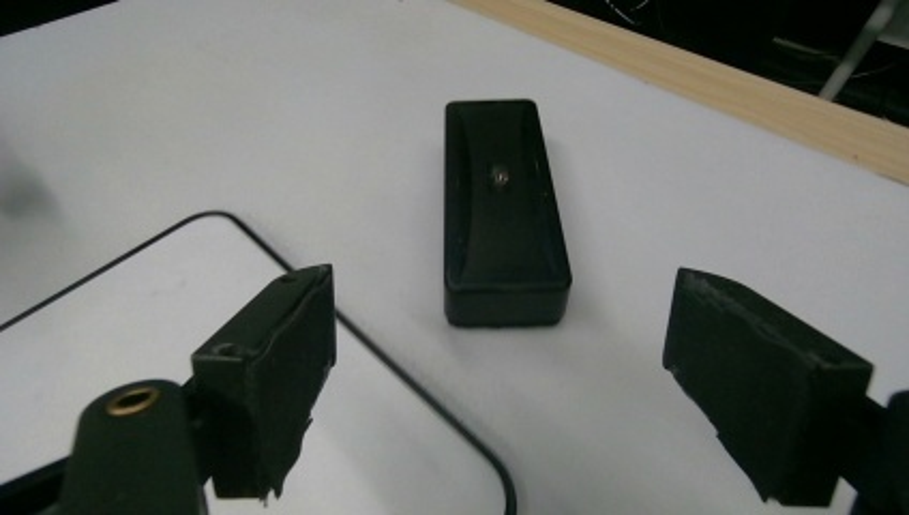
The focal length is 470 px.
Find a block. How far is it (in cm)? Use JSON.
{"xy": [504, 215], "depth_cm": 20.1}
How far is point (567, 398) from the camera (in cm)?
17.6
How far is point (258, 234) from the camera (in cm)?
23.2
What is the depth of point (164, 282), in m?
0.213
